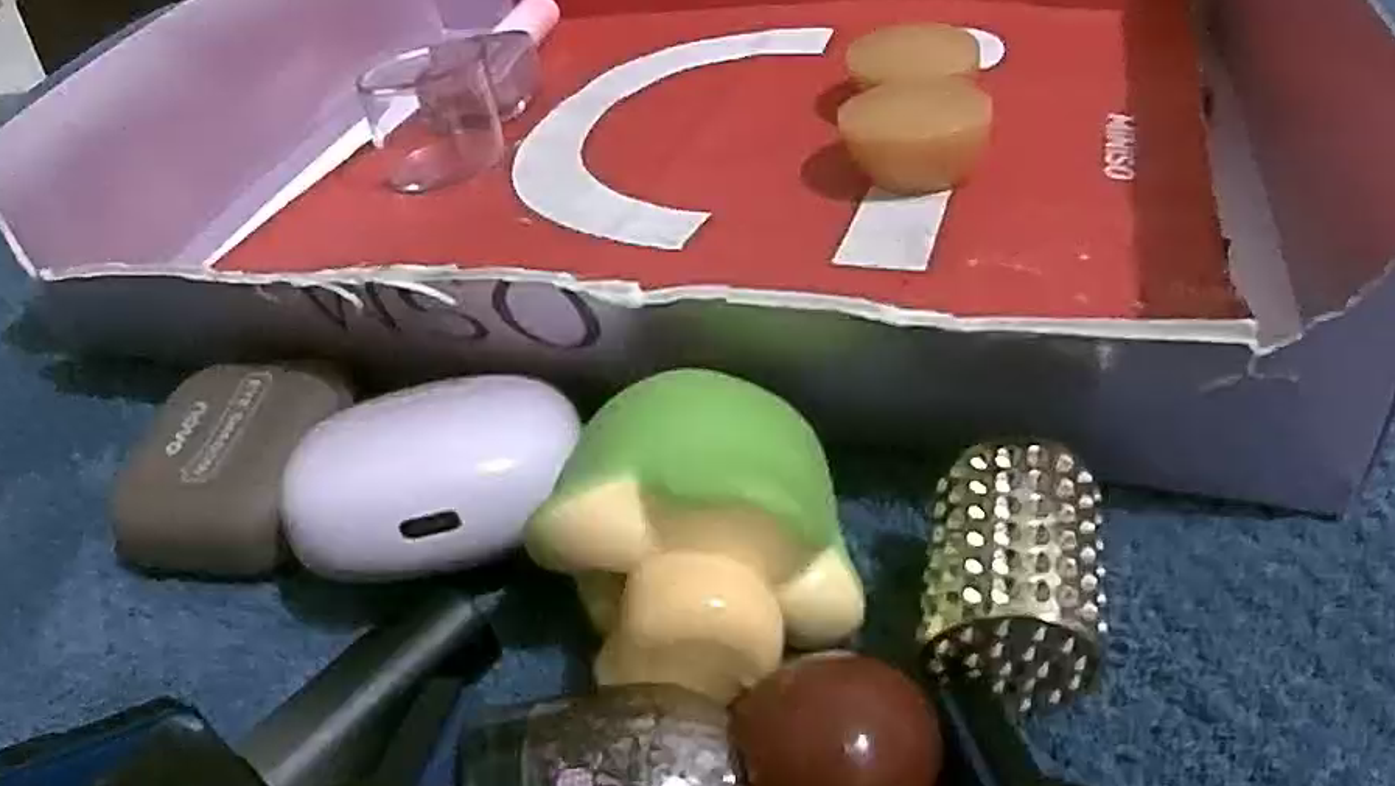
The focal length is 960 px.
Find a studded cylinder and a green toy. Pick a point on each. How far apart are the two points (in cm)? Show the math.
Studded cylinder: pixel (1008, 614), depth ~ 11.2 cm
Green toy: pixel (697, 515), depth ~ 12.0 cm
Difference across the image ~ 4.0 cm
Depth difference = 12.0 - 11.2 = 0.8 cm
Total distance = sqrt(difference across the image**2 + depth difference**2) = sqrt(4.0**2 + 0.8**2) = 4.1 cm
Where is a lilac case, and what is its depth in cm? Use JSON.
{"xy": [420, 480], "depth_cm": 13.6}
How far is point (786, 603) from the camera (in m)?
0.12
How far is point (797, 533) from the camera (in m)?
0.12
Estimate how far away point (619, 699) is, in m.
0.11
